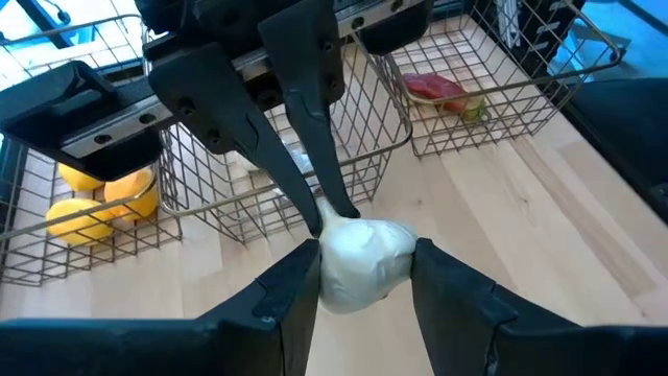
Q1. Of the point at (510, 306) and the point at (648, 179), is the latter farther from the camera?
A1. yes

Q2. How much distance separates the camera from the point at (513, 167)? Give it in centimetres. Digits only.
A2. 40.1

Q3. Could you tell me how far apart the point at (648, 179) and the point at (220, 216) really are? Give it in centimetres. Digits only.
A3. 49.1

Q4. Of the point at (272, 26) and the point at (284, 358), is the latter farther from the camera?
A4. no

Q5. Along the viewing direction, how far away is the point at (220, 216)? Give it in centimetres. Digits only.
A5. 38.9

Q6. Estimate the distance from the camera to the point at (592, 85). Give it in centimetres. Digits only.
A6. 47.8

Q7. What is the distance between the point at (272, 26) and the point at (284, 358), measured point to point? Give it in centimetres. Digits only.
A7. 10.7

